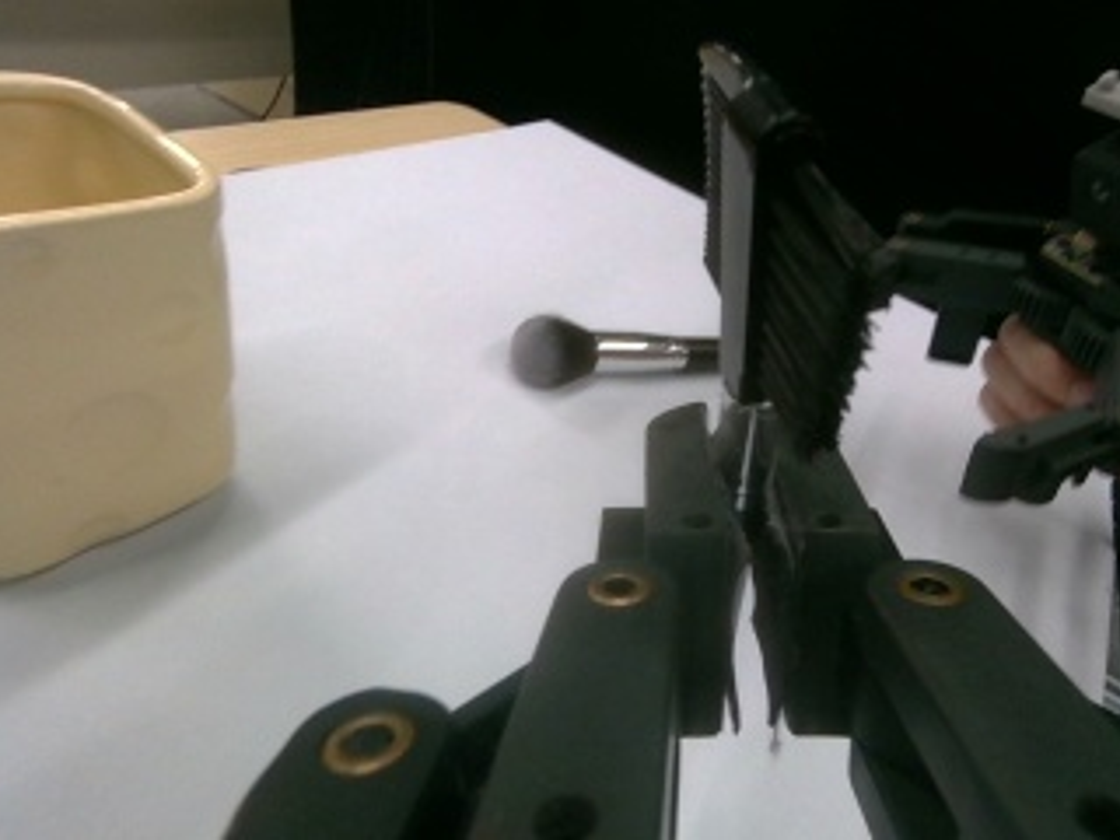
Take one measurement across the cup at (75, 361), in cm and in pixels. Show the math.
Physical span ≈ 13.3 cm
Edges: (75, 82), (75, 554)
Span in pixels = 554 − 82 = 472 px
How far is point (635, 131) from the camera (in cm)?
114.6
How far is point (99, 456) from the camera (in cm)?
20.0
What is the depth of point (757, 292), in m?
0.083
